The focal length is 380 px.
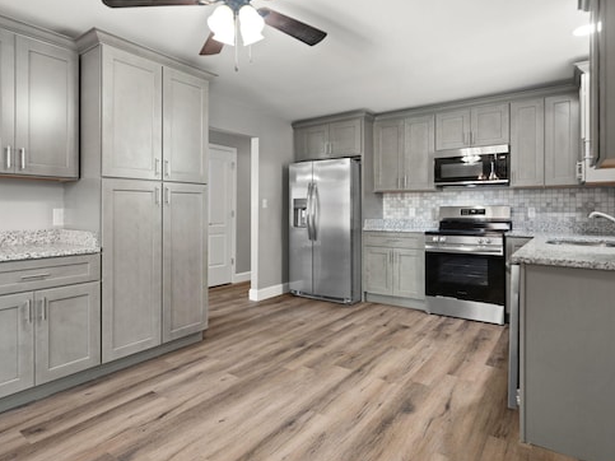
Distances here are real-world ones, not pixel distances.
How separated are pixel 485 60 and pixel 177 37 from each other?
2.44 meters

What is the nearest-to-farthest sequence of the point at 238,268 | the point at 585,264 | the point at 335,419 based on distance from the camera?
the point at 585,264 → the point at 335,419 → the point at 238,268

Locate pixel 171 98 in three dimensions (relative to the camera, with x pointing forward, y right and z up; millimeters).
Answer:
(2926, -1068, 1035)

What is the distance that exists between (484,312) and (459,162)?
1.62 metres

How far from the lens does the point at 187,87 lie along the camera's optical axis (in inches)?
120

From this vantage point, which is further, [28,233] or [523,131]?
[523,131]

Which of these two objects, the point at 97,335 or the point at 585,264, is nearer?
the point at 585,264

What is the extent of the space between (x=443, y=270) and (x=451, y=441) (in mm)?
2403

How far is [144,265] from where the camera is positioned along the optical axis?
281 cm

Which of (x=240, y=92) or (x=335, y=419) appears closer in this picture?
(x=335, y=419)

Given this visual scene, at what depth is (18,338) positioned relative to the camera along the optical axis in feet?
7.14

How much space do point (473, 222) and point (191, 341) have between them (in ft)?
10.6

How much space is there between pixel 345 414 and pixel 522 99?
11.6 ft

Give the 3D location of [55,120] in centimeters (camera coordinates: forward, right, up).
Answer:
(252, -171, 75)

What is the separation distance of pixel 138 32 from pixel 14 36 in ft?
2.39

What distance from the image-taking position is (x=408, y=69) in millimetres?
3307

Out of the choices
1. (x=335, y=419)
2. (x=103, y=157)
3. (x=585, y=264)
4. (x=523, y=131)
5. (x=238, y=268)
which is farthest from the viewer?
(x=238, y=268)

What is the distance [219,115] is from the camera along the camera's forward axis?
410 cm

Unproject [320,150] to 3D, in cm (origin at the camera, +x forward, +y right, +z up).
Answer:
(505, 17, 107)

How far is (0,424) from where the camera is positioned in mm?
2036

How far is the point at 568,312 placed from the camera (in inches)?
69.1

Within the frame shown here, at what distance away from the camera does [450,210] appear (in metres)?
4.57

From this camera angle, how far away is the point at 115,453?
178 centimetres
